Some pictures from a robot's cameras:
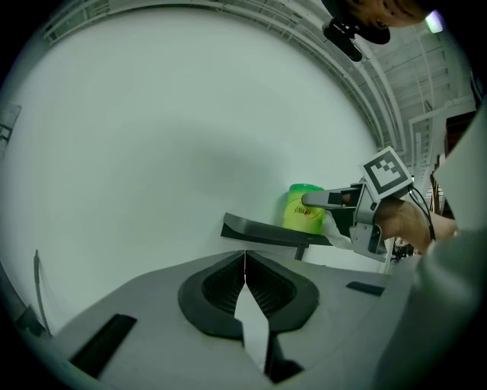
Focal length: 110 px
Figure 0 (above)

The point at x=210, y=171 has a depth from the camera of 22.7 cm.
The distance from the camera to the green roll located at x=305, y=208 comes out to 21.5 cm.
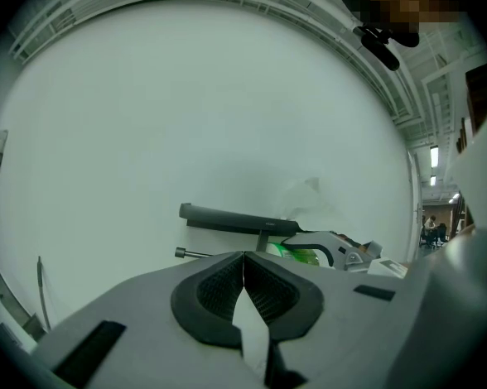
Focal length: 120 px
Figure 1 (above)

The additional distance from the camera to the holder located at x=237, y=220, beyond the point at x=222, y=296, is 11.6 cm.
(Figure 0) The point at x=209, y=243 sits 22.1 cm from the camera.
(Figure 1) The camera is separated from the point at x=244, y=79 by 30.1 cm.
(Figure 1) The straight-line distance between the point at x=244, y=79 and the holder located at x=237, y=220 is 40.8 cm.
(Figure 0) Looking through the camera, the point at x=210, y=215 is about 22.4 cm away.
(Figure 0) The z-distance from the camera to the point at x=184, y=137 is 21.1 cm.
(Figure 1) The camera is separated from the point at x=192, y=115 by 26.1 cm.
